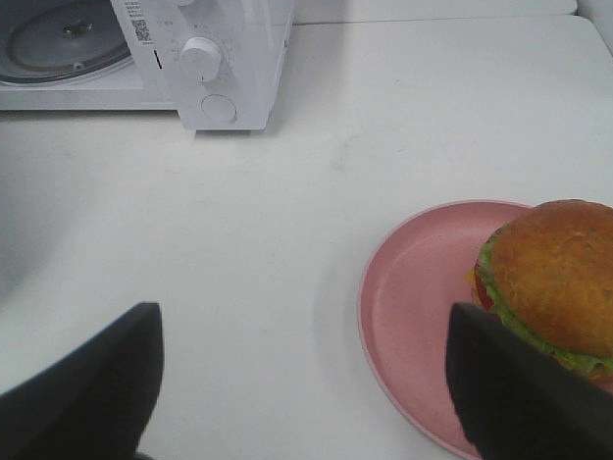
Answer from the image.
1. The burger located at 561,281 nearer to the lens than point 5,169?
yes
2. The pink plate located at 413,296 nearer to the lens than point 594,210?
no
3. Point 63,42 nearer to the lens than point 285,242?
no
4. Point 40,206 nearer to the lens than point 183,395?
no
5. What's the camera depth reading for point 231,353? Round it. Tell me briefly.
Somewhere near 38 centimeters.
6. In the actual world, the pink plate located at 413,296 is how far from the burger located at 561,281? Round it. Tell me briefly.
Estimated: 13 centimeters.
